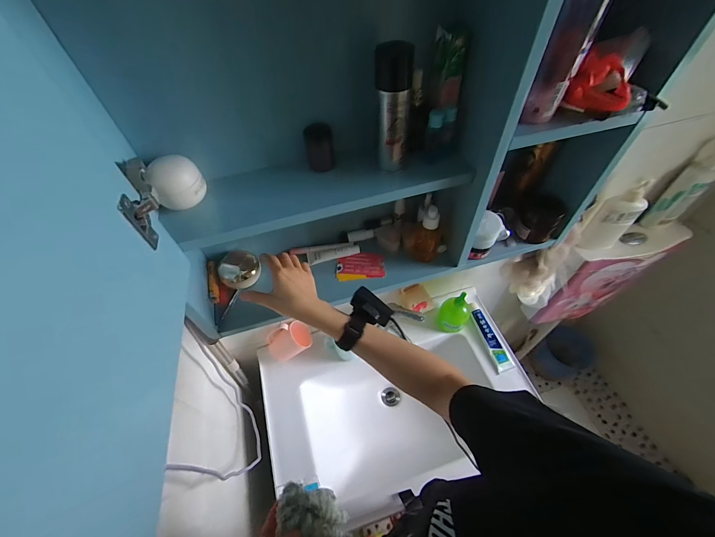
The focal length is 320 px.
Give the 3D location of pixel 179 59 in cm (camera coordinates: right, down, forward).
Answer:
(-24.3, -28.6, 43.4)

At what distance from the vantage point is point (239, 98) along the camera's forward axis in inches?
18.66

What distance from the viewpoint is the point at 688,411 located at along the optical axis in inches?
47.73

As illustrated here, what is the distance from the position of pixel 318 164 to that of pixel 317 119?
77mm

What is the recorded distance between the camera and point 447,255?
61.6cm

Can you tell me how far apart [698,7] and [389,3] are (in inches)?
15.48

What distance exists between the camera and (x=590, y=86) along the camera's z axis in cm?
38.3

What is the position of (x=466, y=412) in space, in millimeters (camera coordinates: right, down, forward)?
(125, 165, 363)

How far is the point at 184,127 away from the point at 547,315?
1.178 metres

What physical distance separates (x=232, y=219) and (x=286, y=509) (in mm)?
398

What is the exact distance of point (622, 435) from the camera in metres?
1.397

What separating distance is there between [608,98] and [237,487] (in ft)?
3.210

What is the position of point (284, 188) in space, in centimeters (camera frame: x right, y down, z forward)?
(-11.3, -12.3, 49.1)

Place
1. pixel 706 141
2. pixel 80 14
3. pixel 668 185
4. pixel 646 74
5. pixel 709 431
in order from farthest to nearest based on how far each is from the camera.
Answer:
pixel 709 431 > pixel 668 185 > pixel 706 141 > pixel 646 74 > pixel 80 14

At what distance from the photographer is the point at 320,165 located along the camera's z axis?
0.467m

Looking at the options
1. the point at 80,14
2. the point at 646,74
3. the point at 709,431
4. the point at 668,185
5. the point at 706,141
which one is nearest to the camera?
the point at 80,14

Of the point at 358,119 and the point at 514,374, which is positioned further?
the point at 514,374

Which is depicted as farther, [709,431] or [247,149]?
[709,431]

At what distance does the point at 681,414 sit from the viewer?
1.240 metres

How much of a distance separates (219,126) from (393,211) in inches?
12.95

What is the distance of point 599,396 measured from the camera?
149.0 centimetres

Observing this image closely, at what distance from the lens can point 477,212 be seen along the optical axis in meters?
0.492

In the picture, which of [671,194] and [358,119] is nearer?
[358,119]
